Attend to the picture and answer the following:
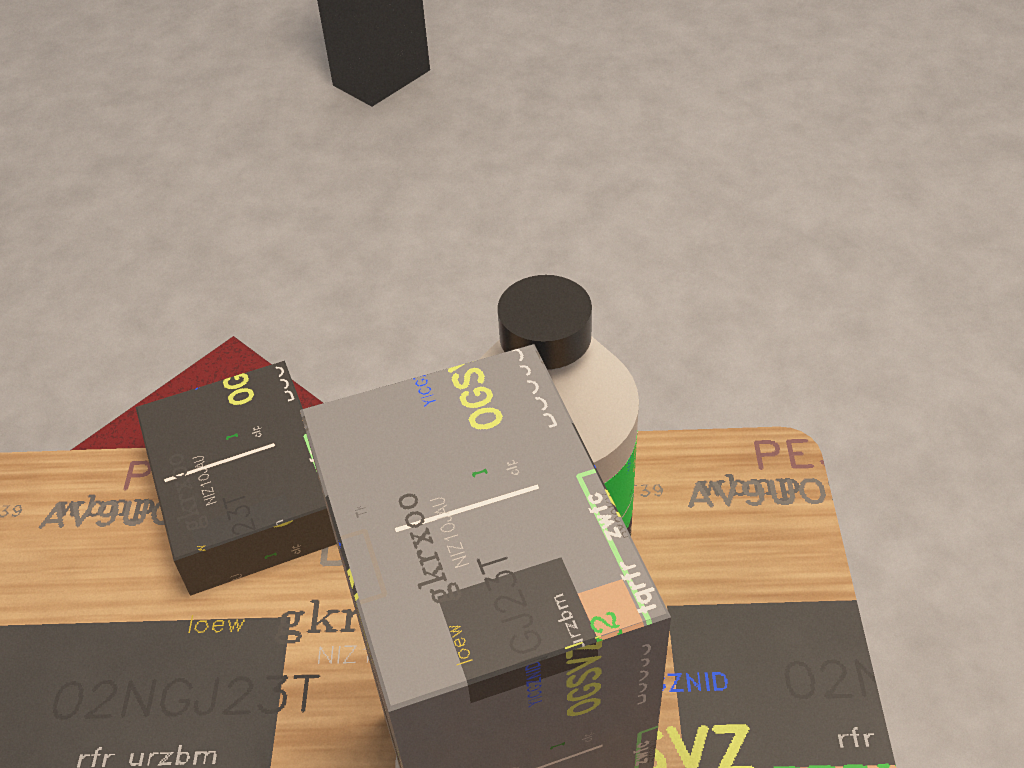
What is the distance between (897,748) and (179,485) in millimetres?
921

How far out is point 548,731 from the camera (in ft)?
0.914

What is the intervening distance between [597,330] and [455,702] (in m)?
1.328

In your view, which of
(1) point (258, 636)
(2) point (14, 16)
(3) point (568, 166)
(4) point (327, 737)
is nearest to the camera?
(4) point (327, 737)

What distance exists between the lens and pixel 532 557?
0.881 ft

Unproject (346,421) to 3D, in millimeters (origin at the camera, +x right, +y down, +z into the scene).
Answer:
(-43, 10, 299)

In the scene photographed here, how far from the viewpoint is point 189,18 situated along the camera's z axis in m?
2.146

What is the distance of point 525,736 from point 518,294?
14.7cm

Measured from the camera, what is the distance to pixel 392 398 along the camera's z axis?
0.303m

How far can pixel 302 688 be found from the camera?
44.4 cm

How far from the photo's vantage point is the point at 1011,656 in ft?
4.012

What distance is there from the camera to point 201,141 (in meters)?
1.890

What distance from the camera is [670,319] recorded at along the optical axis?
1575 millimetres

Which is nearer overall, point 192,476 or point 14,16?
point 192,476

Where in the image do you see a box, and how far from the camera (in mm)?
(491,572), 266 mm

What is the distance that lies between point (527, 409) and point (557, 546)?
0.043 m

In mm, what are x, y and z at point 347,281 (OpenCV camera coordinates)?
(-235, -146, 1653)

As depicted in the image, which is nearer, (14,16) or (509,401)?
(509,401)
